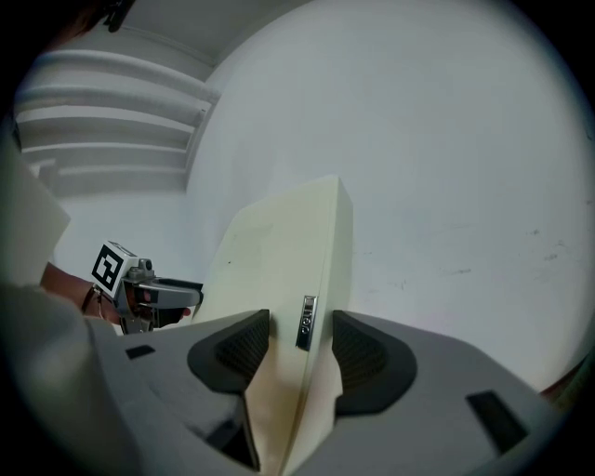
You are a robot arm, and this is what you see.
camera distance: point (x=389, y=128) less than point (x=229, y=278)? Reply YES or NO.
NO.
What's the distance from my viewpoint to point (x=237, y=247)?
Its depth is about 0.184 m.
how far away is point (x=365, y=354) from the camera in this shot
It's roughly 0.062 m from the lens.
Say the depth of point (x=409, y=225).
Around 0.270 m.
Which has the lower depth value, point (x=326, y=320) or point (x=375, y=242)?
That would be point (x=326, y=320).
